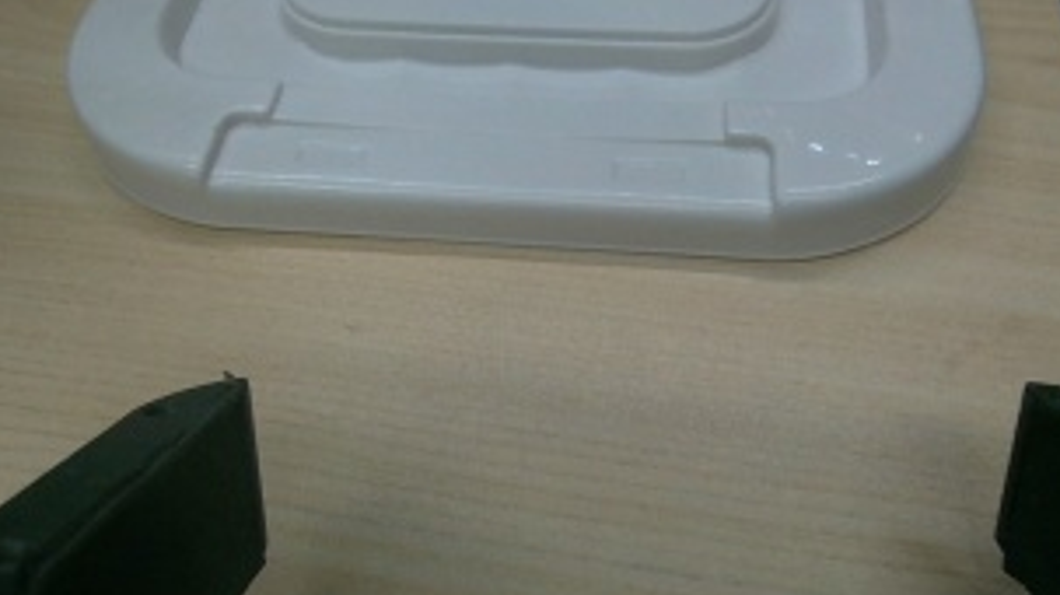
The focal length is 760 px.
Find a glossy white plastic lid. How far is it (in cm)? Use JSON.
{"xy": [697, 99], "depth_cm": 13.9}
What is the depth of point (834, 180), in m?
0.120
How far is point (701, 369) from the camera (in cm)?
11.9
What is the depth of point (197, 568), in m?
0.070
